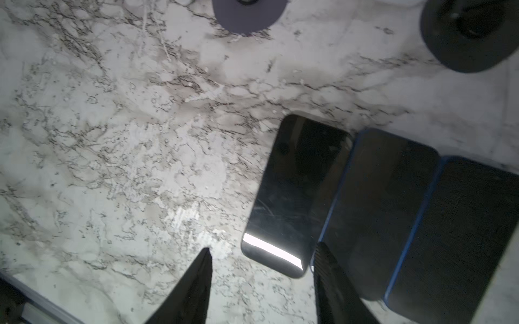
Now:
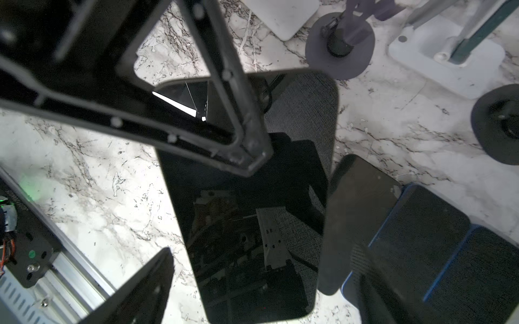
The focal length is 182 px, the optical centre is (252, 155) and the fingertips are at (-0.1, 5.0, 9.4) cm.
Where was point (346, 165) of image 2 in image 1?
[287, 130]
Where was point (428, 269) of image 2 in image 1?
[400, 222]
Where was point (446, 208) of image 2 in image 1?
[409, 146]
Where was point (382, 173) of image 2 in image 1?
[328, 127]
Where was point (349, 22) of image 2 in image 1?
out of view
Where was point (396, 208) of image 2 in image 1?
[352, 163]
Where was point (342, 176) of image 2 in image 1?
[286, 145]
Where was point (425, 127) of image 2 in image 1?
[368, 57]
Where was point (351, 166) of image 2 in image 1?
[293, 130]
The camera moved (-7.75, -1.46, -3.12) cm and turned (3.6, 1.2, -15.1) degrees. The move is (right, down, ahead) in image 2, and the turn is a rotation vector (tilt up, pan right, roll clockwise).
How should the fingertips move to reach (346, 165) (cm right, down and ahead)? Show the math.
Same point in image 1: (287, 130)
Lens distortion: small
With the camera's turn undone = (287, 130) rotated by (-3.6, -1.2, 15.1) degrees = (287, 151)
Parallax in x = 287 - 346 = -59 px
Pixels from centre = 287 - 252 = 35 px
Depth = (focal length × move right - pixels from centre × move ahead) / parallax = (182 × (-7.75) - 35 × (-3.12)) / (-59) = (-1410.5 - (-109.2)) / (-59) = -1301.3 / (-59) = 22.1 cm
Right of the camera = (x - centre x) × depth / focal length = (346 - 252) × 22.1 / 182 = 11.4 cm
Down from the camera = (y - centre y) × depth / focal length = (165 - 155) × 22.1 / 182 = 1.2 cm
Offset = (right, down, depth) - fingertips = (11.4, 1.2, 22.1) - (-0.1, 5.0, 9.4) = (11.5, -3.8, 12.7) cm
Would closing now pinch that exact spot? no
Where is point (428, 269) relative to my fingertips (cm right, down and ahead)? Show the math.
Same point in image 1: (400, 222)
Lens distortion: small
With the camera's turn undone = (400, 222) rotated by (-3.6, -1.2, 15.1) degrees = (374, 271)
Parallax in x = 374 - 428 = -54 px
Pixels from centre = 374 - 252 = 122 px
Depth = (focal length × move right - pixels from centre × move ahead) / parallax = (182 × (-7.75) - 122 × (-3.12)) / (-54) = (-1410.5 - (-380.64)) / (-54) = -1029.86 / (-54) = 19.1 cm
Right of the camera ≈ 18.6 cm
Down from the camera ≈ 11.3 cm
Offset = (right, down, depth) - fingertips = (18.6, 11.3, 19.1) - (-0.1, 5.0, 9.4) = (18.7, 6.3, 9.7) cm
Would closing now pinch that exact spot? no
